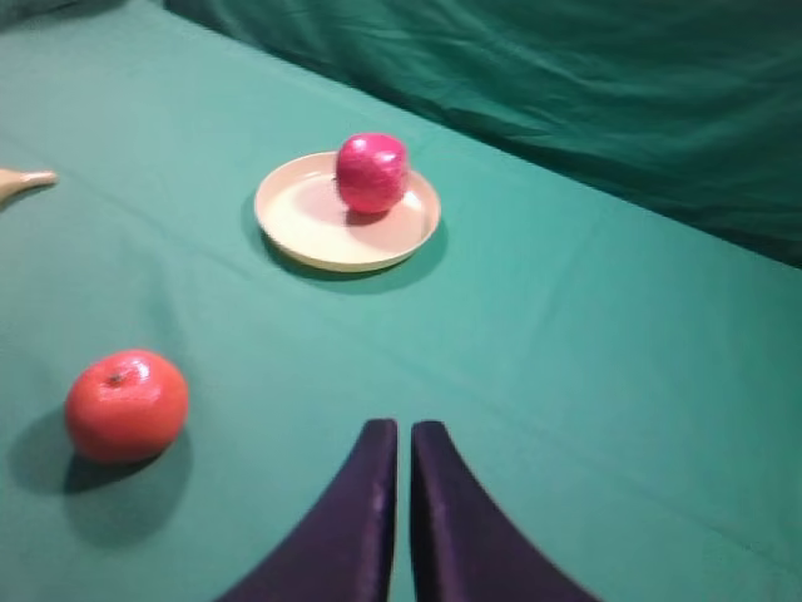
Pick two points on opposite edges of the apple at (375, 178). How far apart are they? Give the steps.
Real span ~ 7.2 cm
Endpoints: (335, 178), (409, 178)
Span in pixels = 409 - 335 = 74 px
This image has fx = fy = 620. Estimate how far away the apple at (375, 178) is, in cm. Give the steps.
Distance = focal length * real span / span in pixels = 620 * 7.2 / 74 = 60.3 cm
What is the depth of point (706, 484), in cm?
46.7
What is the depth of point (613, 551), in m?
0.422
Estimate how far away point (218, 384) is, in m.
0.484
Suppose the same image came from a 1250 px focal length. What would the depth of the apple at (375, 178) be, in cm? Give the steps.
Distance = focal length * real span / span in pixels = 1250 * 7.2 / 74 = 121.6 cm
